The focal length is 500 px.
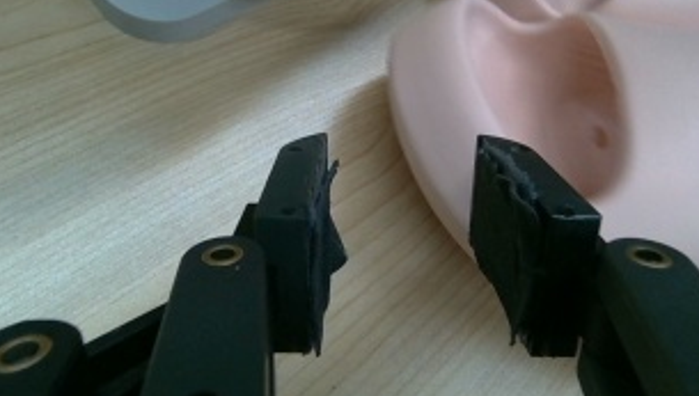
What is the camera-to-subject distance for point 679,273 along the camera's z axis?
6.8 cm

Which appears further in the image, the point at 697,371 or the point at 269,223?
the point at 269,223

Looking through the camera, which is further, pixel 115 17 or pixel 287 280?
pixel 115 17

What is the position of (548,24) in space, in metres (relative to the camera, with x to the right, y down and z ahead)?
(0.068, -0.059, 0.165)

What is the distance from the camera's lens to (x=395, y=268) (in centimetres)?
17.0

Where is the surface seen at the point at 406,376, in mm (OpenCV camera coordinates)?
(18, 57, 161)

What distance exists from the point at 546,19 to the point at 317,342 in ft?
0.50

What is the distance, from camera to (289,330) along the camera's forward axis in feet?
0.27

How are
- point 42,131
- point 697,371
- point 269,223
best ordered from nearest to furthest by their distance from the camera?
point 697,371
point 269,223
point 42,131

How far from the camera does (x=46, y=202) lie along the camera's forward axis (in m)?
0.14

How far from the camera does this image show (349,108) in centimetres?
18.3

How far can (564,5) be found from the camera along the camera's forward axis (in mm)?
186

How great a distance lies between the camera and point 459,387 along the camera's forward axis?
166 millimetres

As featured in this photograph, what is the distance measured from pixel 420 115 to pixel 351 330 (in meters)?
0.07

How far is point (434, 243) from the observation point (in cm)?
17.8

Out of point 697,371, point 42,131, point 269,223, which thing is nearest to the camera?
point 697,371

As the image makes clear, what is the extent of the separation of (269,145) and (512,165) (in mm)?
97

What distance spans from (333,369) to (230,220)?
5.6cm

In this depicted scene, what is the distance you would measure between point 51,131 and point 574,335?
14.9cm

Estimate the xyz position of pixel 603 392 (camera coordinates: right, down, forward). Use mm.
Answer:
(36, 27, 71)

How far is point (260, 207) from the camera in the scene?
79 millimetres

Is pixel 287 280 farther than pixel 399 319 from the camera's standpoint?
No

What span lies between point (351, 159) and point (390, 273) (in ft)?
0.14
